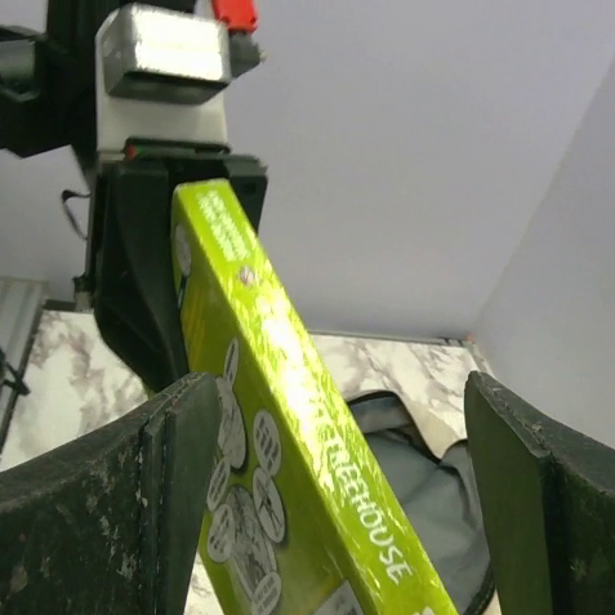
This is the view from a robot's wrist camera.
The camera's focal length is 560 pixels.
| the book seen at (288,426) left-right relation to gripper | left |
